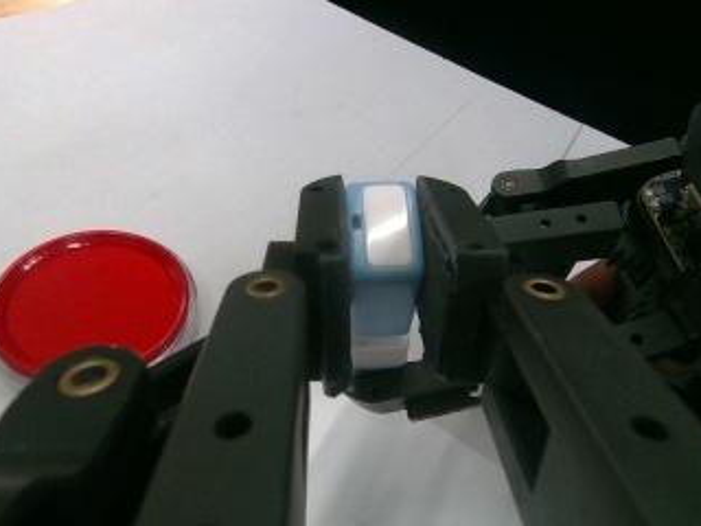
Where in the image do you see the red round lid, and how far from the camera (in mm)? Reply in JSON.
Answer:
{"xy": [86, 296], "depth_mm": 194}

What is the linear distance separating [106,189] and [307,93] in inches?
6.83

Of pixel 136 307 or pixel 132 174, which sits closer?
pixel 136 307

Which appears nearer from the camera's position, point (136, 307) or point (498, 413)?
point (498, 413)

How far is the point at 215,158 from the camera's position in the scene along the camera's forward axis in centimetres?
28.8

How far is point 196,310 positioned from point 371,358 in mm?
114

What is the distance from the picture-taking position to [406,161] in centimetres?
33.4

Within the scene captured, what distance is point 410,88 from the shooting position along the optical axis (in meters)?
0.404

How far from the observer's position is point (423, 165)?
1.098ft

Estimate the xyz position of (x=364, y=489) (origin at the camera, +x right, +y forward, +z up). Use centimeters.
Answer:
(0.5, 18.3, -8.7)

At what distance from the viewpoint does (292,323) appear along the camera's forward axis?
7.1cm

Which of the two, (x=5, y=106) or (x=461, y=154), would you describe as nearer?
(x=5, y=106)

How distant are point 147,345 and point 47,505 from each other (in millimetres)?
151

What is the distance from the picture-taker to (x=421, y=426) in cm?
20.6

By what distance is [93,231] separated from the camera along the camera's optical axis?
0.211 metres

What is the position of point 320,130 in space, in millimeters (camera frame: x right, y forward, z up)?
(-21, 334, 93)

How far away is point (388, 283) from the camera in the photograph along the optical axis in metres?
0.099

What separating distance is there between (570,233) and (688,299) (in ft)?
0.111
